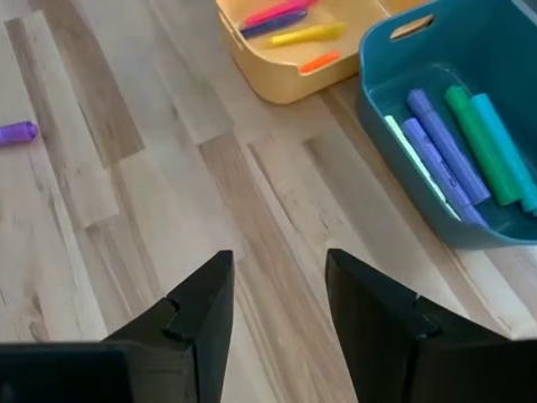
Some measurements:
**How far are the gripper fingertips from the yellow bin at (269, 65)?**
22.3 cm

**How far are the gripper fingertips from the teal marker at (535, 203)?**
30.0 cm

**How far are the gripper fingertips from the teal bin at (487, 49)?**
34.5 cm

